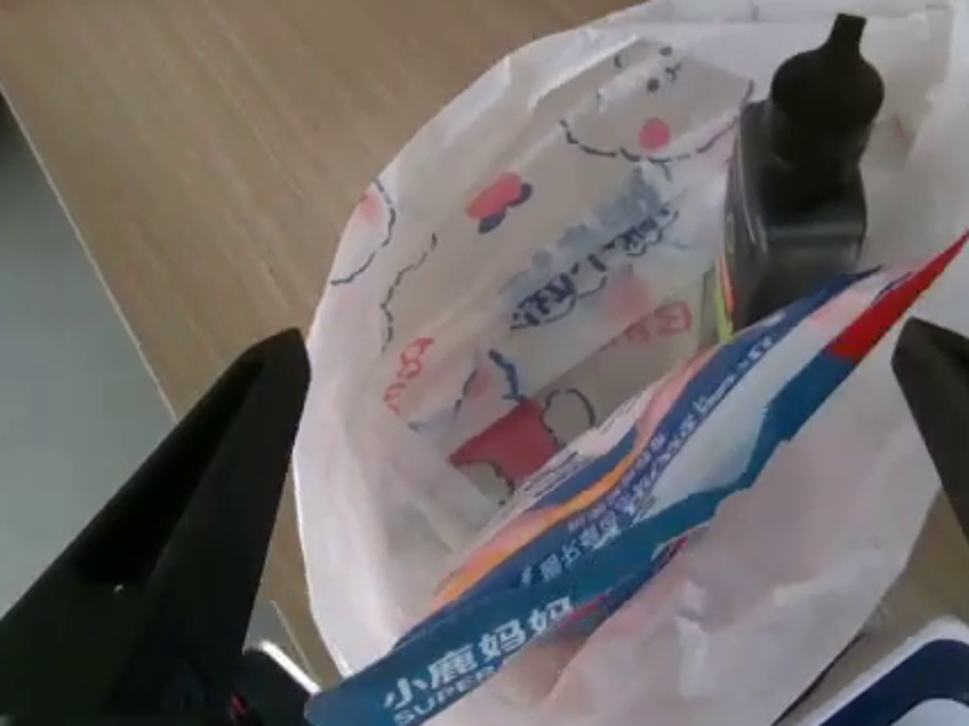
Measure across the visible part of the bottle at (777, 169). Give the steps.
Physical span ~ 3.9 cm
Opposite edges: (732, 163), (859, 180)
Apparent span = sqrt((859 - 732)**2 + (180 - 163)**2) = 128 px
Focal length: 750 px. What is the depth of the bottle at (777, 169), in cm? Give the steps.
Distance = focal length * physical span / apparent span = 750 * 3.9 / 128 = 22.9 cm
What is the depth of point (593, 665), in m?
0.21
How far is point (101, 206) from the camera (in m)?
0.40
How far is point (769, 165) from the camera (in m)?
0.23
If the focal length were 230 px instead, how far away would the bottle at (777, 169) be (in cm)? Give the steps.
Distance = focal length * physical span / apparent span = 230 * 3.9 / 128 = 7.0 cm
